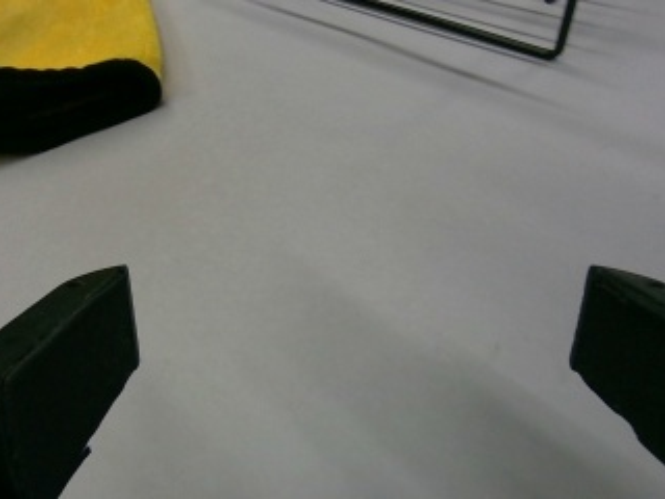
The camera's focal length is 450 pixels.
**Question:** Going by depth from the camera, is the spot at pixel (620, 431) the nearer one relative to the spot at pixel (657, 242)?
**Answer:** Yep

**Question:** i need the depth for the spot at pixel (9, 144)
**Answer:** 23.3 centimeters

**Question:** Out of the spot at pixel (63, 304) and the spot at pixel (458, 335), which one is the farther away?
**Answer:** The spot at pixel (458, 335)

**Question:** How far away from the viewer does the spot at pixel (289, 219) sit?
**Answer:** 18.1 centimeters

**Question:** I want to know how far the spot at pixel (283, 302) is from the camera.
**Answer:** 16.0 centimeters

